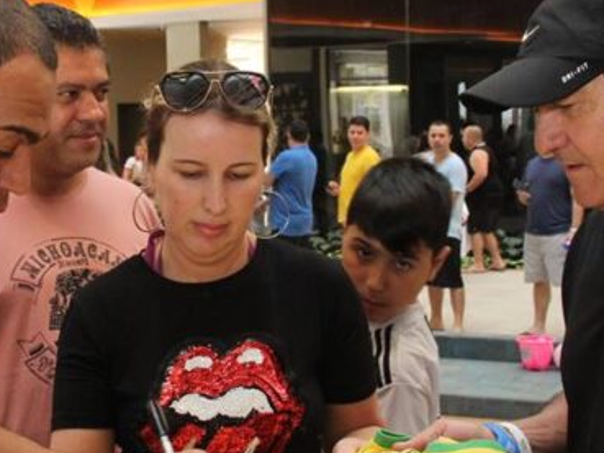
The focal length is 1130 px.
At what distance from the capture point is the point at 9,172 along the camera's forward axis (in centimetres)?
133

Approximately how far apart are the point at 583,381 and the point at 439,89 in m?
11.7

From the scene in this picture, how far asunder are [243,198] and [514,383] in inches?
235

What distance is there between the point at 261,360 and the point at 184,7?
45.7 ft

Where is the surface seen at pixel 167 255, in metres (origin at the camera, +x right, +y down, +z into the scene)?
(-0.21, 0.05, 1.80)

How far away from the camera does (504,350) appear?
27.1 feet

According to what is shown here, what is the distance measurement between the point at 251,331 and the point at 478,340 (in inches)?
266

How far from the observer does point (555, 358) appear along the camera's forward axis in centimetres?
787

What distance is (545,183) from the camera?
7.87m

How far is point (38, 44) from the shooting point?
4.37ft

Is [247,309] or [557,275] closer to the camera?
[247,309]

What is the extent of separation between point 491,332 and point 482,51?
17.2 feet

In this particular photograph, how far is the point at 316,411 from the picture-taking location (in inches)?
69.1

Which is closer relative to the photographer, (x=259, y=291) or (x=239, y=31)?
(x=259, y=291)

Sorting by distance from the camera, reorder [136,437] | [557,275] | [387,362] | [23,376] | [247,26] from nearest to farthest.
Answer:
[136,437], [23,376], [387,362], [557,275], [247,26]

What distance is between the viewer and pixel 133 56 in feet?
59.8

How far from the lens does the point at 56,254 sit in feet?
6.99

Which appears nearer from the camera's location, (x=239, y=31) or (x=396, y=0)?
(x=396, y=0)

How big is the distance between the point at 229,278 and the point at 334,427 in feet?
0.98

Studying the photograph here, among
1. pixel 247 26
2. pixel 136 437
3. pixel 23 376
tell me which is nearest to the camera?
pixel 136 437

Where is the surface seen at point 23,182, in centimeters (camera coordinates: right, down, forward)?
(-34, -5, 135)

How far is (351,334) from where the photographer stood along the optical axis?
181 cm

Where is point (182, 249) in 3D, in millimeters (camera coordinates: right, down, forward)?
(-188, 36, 1771)
